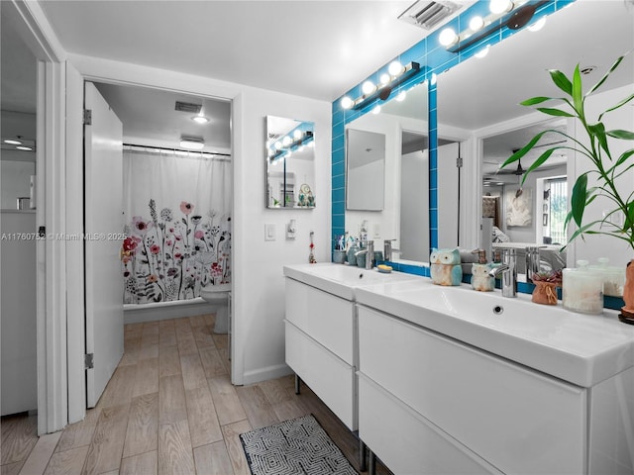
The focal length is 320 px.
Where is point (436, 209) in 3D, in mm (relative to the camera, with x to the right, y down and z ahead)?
(663, -157, 1796)

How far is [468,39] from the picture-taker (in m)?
1.53

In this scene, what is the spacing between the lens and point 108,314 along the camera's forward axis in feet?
7.70

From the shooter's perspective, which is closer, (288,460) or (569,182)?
(569,182)

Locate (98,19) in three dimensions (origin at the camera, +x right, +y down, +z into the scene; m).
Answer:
(-1.09, -1.09, 1.61)

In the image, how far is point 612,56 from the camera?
1.09m

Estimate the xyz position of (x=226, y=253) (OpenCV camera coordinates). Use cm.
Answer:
(-116, 21, 412)

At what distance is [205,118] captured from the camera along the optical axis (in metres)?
3.08

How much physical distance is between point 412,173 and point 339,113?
3.18ft

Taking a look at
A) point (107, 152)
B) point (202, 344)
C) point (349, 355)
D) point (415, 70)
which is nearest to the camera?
point (349, 355)

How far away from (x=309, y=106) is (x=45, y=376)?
248 centimetres

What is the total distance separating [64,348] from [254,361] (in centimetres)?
116

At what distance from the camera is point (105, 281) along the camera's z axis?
7.54 ft

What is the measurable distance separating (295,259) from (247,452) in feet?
4.33

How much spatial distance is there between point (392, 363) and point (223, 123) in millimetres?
2856

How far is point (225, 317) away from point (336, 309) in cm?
222

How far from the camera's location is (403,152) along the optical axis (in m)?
1.99

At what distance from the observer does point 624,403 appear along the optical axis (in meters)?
0.79

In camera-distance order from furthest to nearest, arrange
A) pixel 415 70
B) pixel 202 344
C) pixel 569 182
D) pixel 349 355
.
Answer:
pixel 202 344
pixel 415 70
pixel 349 355
pixel 569 182

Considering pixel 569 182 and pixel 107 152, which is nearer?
pixel 569 182

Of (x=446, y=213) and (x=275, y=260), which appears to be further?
(x=275, y=260)

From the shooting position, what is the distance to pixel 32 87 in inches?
96.1

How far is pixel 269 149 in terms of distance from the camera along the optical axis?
240 centimetres
